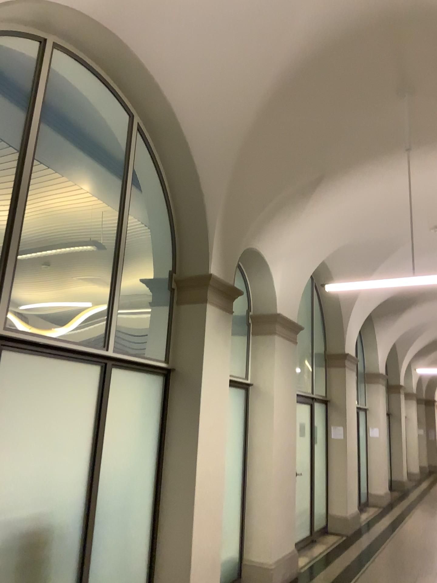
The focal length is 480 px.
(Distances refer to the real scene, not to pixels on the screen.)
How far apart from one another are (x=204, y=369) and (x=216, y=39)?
270 centimetres

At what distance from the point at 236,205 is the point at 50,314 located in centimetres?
222

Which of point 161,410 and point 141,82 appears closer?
point 141,82

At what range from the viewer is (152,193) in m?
4.54

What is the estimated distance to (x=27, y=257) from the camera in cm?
302

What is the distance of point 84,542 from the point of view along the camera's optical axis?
3.29 metres

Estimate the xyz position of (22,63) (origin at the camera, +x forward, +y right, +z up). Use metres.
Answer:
(3.88, -1.56, 1.77)

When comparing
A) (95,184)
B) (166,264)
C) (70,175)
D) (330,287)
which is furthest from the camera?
(166,264)

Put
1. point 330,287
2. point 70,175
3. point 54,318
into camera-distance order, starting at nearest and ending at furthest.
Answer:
point 54,318 < point 70,175 < point 330,287

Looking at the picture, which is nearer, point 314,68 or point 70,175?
point 70,175

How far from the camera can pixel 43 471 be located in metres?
3.06

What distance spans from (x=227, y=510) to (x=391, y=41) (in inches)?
171

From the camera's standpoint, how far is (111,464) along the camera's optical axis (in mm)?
3615

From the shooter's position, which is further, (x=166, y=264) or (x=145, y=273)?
(x=166, y=264)

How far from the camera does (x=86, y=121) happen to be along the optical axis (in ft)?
14.9

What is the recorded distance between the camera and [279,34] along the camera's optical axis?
144 inches

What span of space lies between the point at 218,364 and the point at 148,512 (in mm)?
1384

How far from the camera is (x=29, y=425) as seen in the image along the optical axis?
9.79ft

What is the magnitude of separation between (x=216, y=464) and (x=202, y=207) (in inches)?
92.6

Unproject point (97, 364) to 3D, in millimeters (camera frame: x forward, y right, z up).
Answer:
(3568, -883, -583)

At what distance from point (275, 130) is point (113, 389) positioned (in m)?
2.67

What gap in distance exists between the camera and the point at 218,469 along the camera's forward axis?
4.38 m

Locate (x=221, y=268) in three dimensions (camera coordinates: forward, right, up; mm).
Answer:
(4684, 31, 160)
